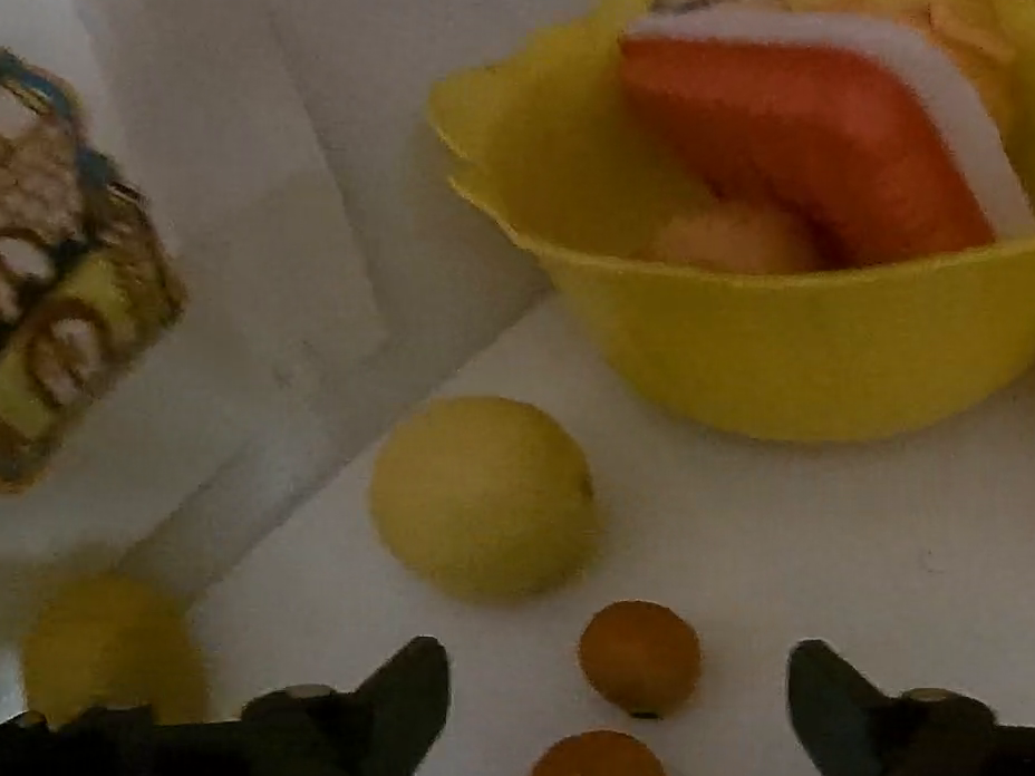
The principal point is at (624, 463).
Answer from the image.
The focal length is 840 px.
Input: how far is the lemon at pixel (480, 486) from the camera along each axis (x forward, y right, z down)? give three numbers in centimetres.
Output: (20.8, -3.4, 0.7)
